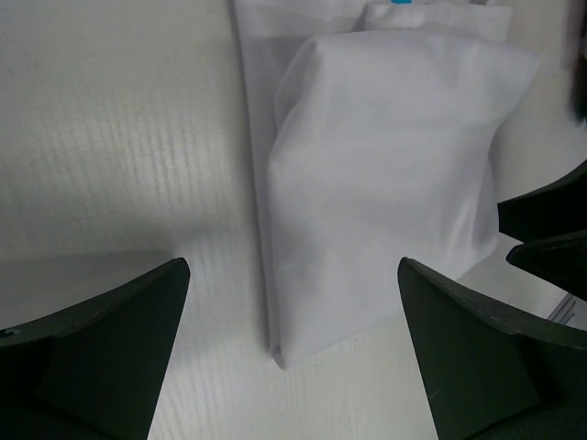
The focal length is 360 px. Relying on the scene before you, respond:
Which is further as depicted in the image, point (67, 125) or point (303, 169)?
point (303, 169)

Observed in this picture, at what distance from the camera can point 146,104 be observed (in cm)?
12.7

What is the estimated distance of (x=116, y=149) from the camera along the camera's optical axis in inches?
4.85

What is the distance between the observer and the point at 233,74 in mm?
146

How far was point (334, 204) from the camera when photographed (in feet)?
0.62

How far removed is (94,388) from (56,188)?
0.07m

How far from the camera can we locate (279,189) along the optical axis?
165mm

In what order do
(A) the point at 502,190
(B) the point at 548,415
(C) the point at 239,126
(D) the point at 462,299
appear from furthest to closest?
(A) the point at 502,190 → (C) the point at 239,126 → (D) the point at 462,299 → (B) the point at 548,415

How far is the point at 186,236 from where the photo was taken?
146mm

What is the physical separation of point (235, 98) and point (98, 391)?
0.375 ft

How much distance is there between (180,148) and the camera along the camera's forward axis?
13.7 cm

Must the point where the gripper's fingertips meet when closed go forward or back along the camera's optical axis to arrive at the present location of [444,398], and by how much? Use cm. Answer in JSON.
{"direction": "back", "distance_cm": 4.4}

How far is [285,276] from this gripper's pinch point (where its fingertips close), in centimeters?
3.5

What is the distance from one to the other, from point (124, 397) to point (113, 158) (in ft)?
0.25

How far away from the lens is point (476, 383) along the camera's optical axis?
0.283 ft

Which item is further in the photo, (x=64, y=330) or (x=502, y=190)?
(x=502, y=190)

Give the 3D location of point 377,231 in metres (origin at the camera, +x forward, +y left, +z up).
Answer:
(0.217, -0.049, -0.003)

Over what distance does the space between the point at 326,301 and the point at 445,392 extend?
99 millimetres

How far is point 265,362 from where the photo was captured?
0.613 ft

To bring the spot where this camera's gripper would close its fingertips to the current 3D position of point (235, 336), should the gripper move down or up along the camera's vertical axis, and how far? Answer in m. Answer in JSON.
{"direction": "down", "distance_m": 0.036}

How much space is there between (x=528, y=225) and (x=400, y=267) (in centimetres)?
22.7

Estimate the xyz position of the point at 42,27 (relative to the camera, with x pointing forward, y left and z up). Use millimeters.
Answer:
(105, 74, 58)

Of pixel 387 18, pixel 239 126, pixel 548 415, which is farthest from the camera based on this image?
pixel 387 18

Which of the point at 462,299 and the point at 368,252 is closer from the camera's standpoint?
the point at 462,299

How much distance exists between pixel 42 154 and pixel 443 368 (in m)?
0.14

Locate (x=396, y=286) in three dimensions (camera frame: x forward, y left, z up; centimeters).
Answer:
(23.6, -6.6, -4.0)

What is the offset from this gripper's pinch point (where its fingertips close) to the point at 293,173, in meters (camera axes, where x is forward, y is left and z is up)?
(0.015, -0.001, 0.041)
